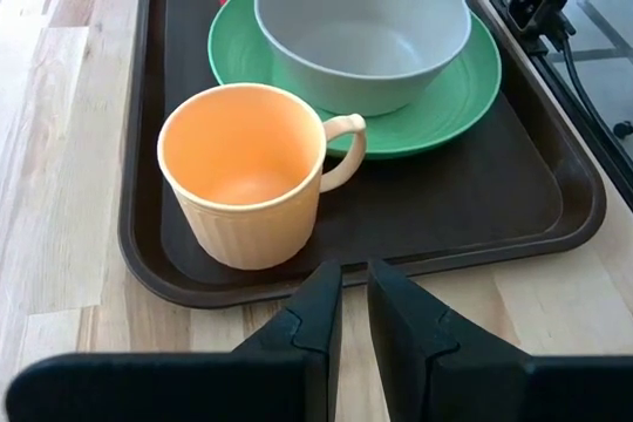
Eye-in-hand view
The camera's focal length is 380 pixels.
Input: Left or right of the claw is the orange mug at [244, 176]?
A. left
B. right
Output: A. left
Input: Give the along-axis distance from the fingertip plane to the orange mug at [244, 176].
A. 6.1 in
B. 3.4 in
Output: A. 6.1 in
